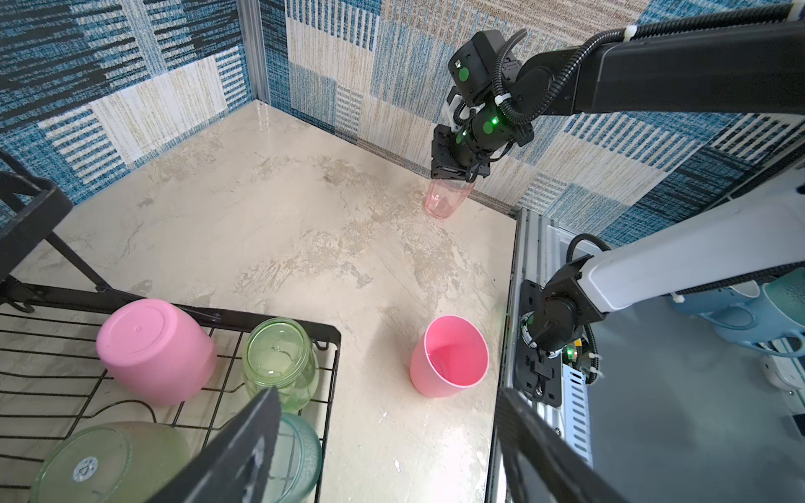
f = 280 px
Pushed sideways the long way to the frame's border, which border does the dish rack located at (57, 402) hit, left or right?
1. left 2. right
2
To make the centring error on the dish rack located at (57, 402) worse, should the camera be rotated left or right?
1. right 2. left
1
